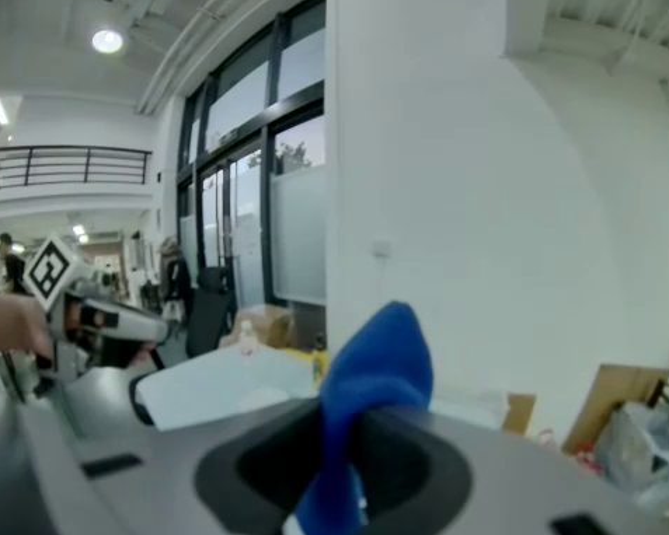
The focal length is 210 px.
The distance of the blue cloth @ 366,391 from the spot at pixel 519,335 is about 121 cm.
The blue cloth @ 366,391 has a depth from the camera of 9 cm.
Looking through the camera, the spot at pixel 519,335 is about 82 cm away.
